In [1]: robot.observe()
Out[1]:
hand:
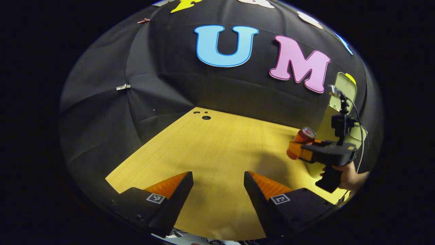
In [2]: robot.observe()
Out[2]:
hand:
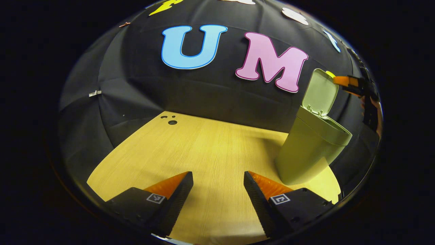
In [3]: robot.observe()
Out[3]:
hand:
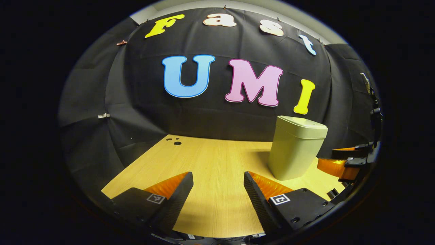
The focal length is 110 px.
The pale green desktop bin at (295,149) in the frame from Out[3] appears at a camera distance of 32 cm.
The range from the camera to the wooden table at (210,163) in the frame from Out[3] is 51 cm.
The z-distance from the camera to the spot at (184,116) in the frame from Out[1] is 64 cm.
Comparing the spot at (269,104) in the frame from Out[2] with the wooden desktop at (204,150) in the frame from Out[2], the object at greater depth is the spot at (269,104) in the frame from Out[2].
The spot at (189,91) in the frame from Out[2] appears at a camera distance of 54 cm.
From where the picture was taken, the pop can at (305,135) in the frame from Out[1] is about 23 cm away.
